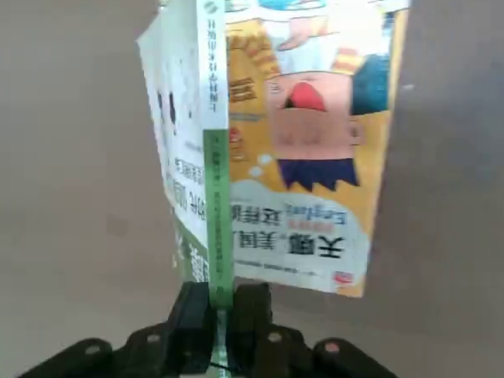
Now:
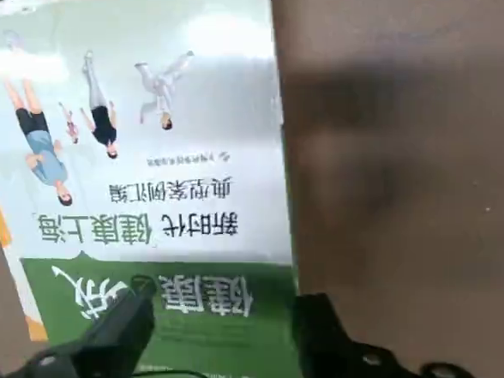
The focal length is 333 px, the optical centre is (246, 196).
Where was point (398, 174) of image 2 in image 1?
[492, 158]
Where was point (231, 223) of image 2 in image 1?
moved
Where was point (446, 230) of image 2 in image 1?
out of view
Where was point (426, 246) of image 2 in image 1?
out of view
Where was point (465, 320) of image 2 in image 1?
out of view
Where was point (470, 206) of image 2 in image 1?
out of view
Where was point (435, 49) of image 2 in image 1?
out of view
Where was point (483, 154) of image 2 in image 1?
out of view
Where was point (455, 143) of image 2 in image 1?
out of view
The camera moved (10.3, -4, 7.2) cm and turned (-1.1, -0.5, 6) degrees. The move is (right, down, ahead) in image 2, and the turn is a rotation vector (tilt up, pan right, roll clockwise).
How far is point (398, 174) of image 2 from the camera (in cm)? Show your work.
In image 1: (492, 158)
Lens distortion: small
With the camera's turn undone = (492, 158) rotated by (1.1, 0.5, -6) degrees = (492, 125)
Disparity in x = 492 - 398 = 94 px
Pixels from centre = 492 - 246 = 246 px
Depth = (focal length * move right - pixels from centre * move ahead) / disparity = (333 * 10.3 - 246 * 7.2) / 94 = (3429.9 - 1771.2) / 94 = 1658.7 / 94 = 17.6 cm
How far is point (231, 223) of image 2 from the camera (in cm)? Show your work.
In image 1: it moved, so can't triangulate
Depth ≈ 16.1 cm
